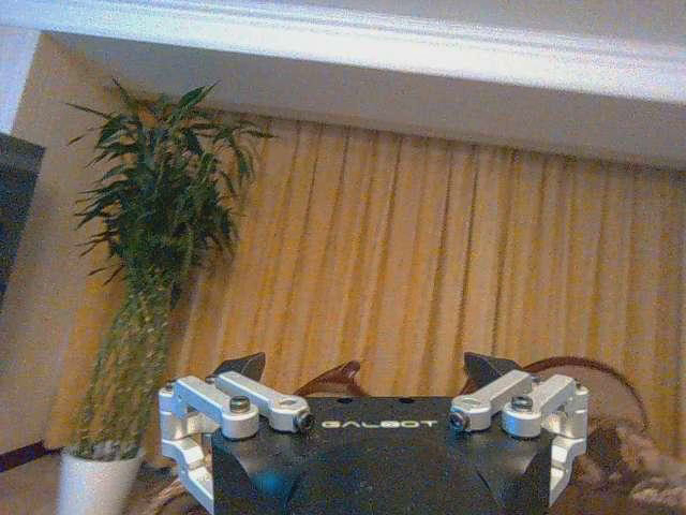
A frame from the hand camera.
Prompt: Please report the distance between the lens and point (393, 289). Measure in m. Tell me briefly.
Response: 2.60 m, roughly.

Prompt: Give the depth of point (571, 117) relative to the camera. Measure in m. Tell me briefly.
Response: Looks like 2.16 m.

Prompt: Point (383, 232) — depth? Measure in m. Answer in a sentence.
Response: It's roughly 2.67 m from the lens.

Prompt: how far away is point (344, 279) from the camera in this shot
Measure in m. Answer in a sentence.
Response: Its depth is about 2.62 m.

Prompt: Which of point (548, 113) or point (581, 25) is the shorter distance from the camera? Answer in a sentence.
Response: The nearer one is point (581, 25).

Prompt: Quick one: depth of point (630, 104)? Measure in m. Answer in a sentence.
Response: That's 1.95 m.

